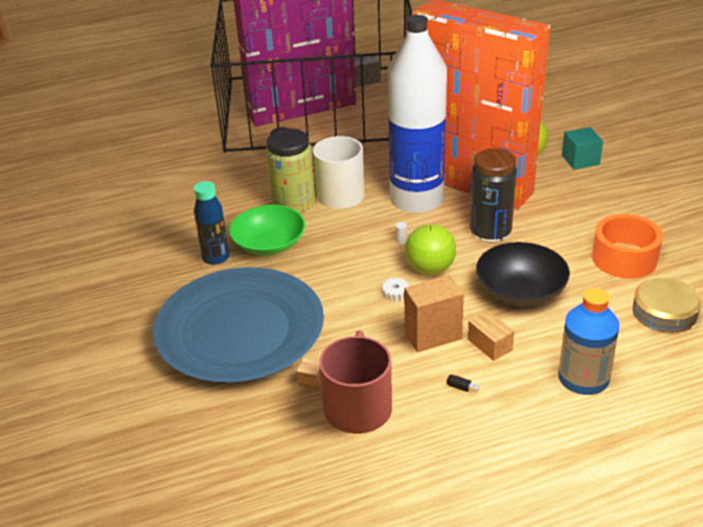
Seen from the camera, the block near column 491, row 336 lies at a depth of 1.23 m.
The can near column 666, row 305 has a depth from the camera of 1.27 m.
The straight-line distance between the block near column 491, row 336 and the can near column 666, row 305 is 0.24 m.
